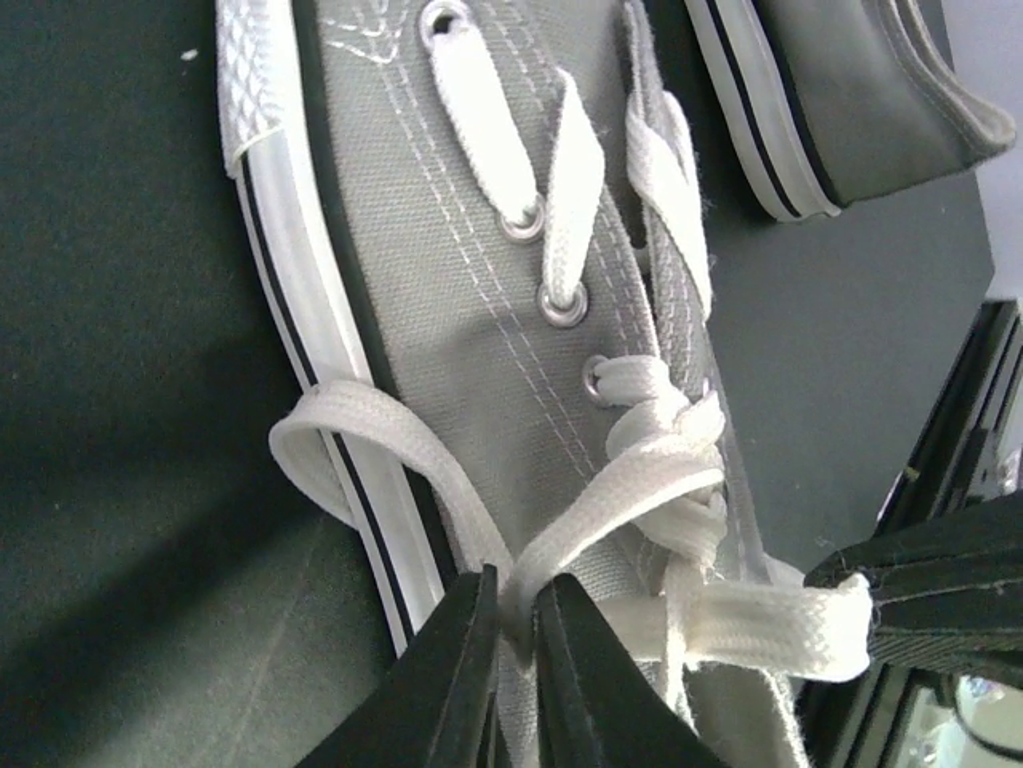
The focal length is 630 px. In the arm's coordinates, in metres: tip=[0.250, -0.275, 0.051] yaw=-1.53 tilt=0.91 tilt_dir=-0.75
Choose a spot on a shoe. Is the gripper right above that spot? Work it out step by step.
Shoe: at (847, 108)
Spot straight below the gripper: (418, 582)
Gap right in the image: about 0.146 m
Gap up in the image: about 0.143 m
Image right, in the arm's axes = (cos(yaw), sin(yaw)) = (cos(-1.53), sin(-1.53)) = (0.041, -0.999)
Image up, in the arm's axes = (-sin(yaw), cos(yaw)) = (0.999, 0.041)
Move = gap right * image right + gap up * image up = 0.146 * (0.041, -0.999) + 0.143 * (0.999, 0.041) = (0.149, -0.140) m
Target = tip + move = (0.250, -0.275) + (0.149, -0.140) = (0.399, -0.415) m
Distance to move = sqrt(0.149^2 + (-0.140)^2) = 0.204 m
Lined up (within 0.02 m)? 0.204 >= 0.02, so no
